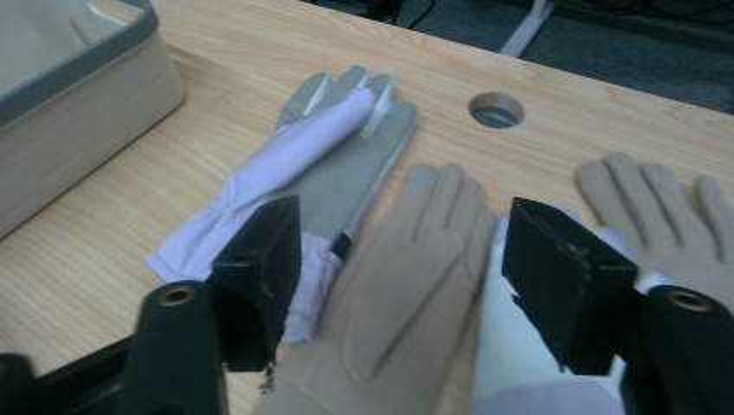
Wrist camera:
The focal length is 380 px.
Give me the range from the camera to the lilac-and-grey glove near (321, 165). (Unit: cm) 27.8
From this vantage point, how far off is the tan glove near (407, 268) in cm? 23.7
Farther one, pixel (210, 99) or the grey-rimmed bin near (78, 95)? pixel (210, 99)
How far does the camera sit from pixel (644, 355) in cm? 6.4
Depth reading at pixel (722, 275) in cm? 22.2
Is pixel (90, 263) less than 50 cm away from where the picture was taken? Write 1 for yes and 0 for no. 1
